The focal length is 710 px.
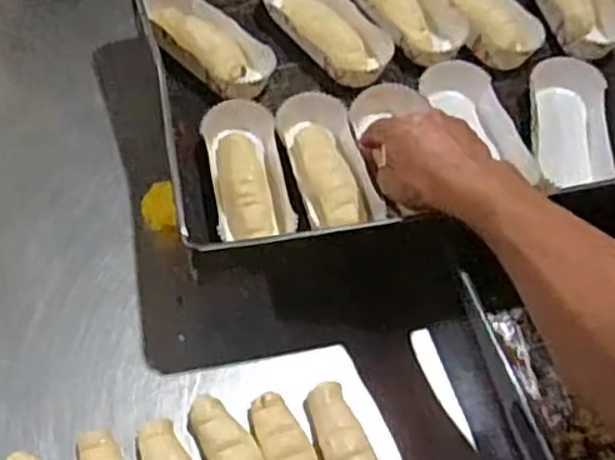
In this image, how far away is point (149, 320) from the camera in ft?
2.07

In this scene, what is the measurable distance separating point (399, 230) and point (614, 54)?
31.4 cm

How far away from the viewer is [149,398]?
0.59 meters

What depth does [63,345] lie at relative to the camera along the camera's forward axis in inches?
24.24

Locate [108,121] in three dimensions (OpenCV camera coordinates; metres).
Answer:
(-0.213, -0.115, 0.751)

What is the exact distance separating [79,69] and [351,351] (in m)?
0.43

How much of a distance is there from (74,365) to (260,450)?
0.18 meters

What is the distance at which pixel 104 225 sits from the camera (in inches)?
27.18

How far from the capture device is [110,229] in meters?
0.69

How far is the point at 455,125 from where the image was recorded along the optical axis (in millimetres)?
558

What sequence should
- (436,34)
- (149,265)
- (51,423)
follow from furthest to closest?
(436,34)
(149,265)
(51,423)

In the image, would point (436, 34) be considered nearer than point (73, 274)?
No

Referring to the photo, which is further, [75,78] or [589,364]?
[75,78]

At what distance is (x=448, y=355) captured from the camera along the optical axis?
64.2cm

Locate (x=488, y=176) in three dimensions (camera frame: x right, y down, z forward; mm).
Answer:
(119, -35, 489)

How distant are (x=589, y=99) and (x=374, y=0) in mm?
230

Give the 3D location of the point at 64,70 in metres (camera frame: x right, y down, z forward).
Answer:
(-0.268, -0.175, 0.777)

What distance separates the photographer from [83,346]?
61.8 centimetres

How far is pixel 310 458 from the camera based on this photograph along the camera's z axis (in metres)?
0.56

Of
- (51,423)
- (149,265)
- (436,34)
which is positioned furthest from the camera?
(436,34)

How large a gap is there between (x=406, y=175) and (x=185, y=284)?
232mm

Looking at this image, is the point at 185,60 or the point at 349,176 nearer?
the point at 349,176

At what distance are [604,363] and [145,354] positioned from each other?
0.38m
